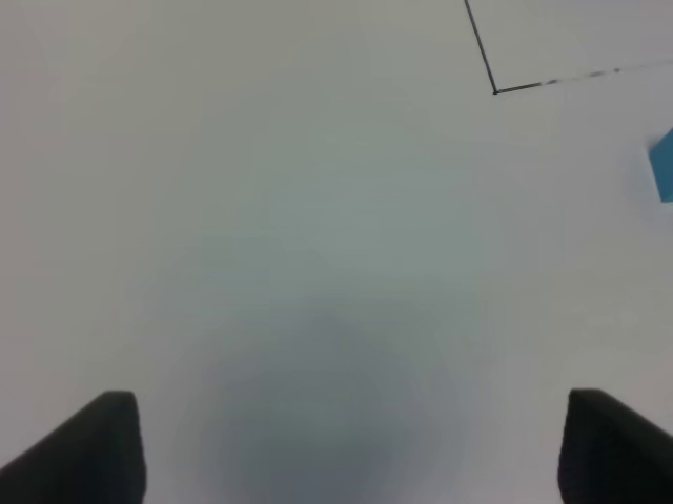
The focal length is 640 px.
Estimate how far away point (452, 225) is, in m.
0.446
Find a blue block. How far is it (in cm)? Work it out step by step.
Position in the image: (663, 151)
Edges: (660, 140), (660, 198)
Size in the image = 198 − 140 = 58 px
True size ≈ 4.0 cm
Distance from the camera = focal length × true size ÷ size in the image = 640 × 4.0 ÷ 58 = 44.1 cm
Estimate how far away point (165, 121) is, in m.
0.483
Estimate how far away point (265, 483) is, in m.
0.396
